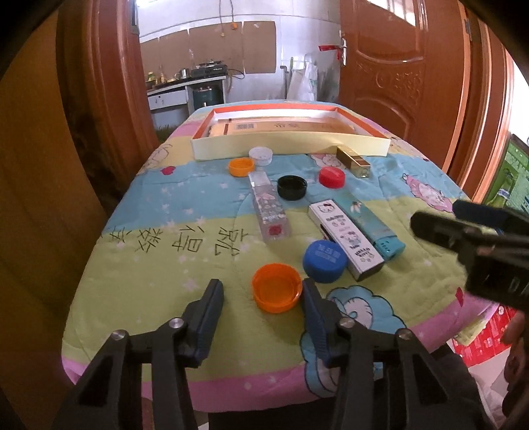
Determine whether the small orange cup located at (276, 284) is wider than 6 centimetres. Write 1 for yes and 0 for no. 0
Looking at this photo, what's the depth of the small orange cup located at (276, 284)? 12.1 centimetres or so.
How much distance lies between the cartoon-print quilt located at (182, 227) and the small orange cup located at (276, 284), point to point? Around 9.7 centimetres, point to point.
